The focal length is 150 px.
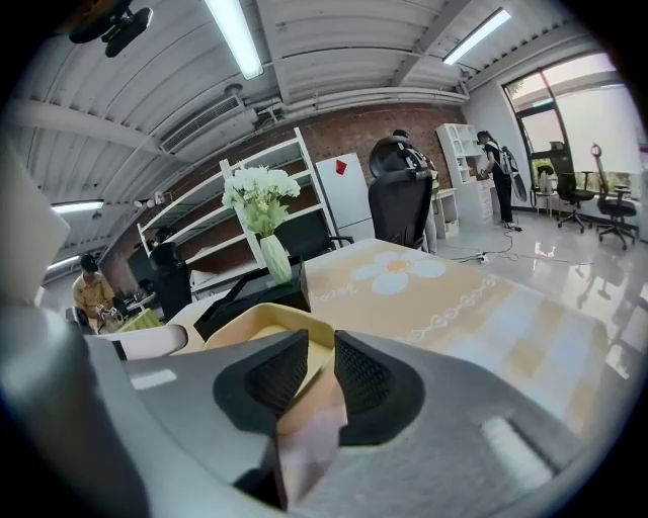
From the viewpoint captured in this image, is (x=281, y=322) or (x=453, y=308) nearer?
(x=453, y=308)

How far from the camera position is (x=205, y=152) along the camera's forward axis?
5.993 feet

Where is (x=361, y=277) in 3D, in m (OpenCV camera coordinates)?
(0.081, 0.044, 0.298)

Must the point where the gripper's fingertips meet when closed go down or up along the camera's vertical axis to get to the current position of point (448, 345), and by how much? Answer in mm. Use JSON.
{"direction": "down", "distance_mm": 31}

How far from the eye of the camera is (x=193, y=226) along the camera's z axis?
1.697 m

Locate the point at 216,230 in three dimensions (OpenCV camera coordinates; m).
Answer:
(-1.826, -0.444, 2.338)

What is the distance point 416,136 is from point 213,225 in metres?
3.938

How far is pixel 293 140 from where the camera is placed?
1.517 metres

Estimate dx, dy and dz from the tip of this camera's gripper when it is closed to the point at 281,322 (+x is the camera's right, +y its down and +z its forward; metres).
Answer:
(-0.049, 0.042, 0.099)

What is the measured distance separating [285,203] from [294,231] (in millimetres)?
1007

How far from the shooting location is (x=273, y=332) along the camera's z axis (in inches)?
8.27

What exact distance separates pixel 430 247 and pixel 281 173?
197.2cm

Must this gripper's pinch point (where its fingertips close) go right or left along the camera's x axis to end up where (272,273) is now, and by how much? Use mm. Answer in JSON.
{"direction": "left", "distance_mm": 111}

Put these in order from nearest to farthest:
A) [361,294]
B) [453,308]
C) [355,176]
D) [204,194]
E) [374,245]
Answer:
[453,308]
[361,294]
[374,245]
[355,176]
[204,194]

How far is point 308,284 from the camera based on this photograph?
353 millimetres

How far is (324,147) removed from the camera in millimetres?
2130

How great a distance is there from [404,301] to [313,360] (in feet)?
0.454

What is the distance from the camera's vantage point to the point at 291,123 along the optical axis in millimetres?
1999

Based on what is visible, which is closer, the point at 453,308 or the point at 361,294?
the point at 453,308

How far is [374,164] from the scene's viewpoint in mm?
560

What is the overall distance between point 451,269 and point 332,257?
1.093 ft

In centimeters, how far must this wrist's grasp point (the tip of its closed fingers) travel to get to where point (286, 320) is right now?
10.3

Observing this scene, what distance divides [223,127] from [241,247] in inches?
73.27

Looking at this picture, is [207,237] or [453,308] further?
[207,237]

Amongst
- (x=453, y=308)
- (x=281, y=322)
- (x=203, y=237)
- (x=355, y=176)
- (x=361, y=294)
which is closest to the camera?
(x=453, y=308)

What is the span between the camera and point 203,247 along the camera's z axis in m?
2.386

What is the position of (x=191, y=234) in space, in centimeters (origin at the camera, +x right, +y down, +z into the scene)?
(-214.7, -35.7, 208.3)
